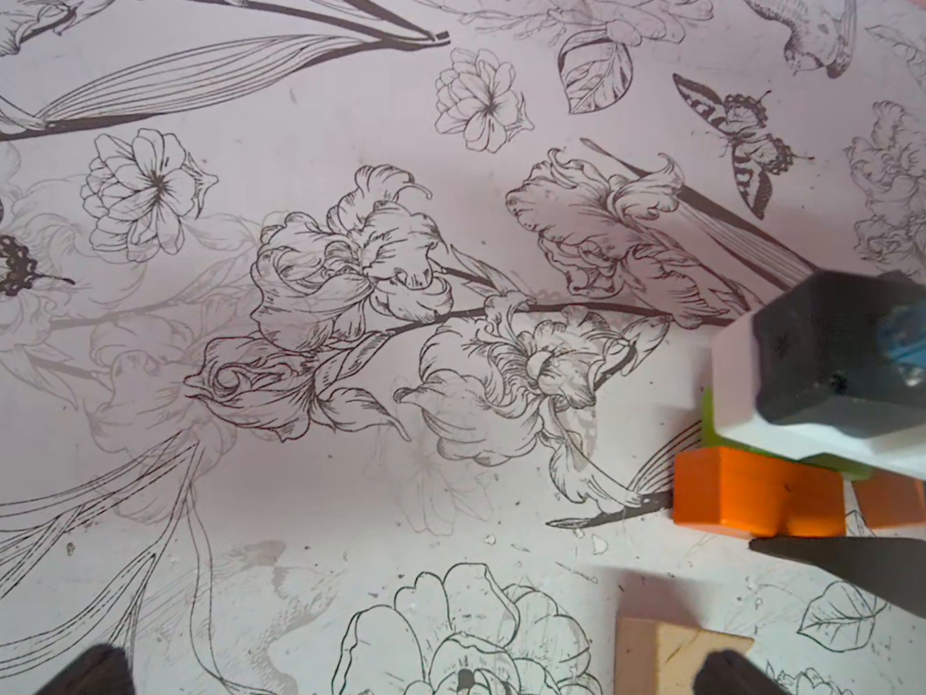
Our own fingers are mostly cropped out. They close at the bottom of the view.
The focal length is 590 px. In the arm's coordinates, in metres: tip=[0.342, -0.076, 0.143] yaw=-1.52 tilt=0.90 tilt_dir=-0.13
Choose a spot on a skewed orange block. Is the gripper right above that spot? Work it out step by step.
Skewed orange block: pixel (737, 493)
Where the gripper would land: (343, 649)
Gap right in the image ≈ 0.152 m
Gap up in the image ≈ 0.050 m
Image right, in the arm's axes = (cos(yaw), sin(yaw)) = (cos(-1.52), sin(-1.52)) = (0.051, -0.999)
Image up, in the arm's axes = (-sin(yaw), cos(yaw)) = (0.999, 0.051)
Move = gap right × image right + gap up × image up = 0.152 × (0.051, -0.999) + 0.050 × (0.999, 0.051) = (0.058, -0.149) m
New position = tip + move = (0.342, -0.076) + (0.058, -0.149) = (0.400, -0.225) m
Distance to move = √(0.058² + (-0.149)²) = 0.160 m
Lined up (within 0.02 m)? 0.160 ≥ 0.02, so no
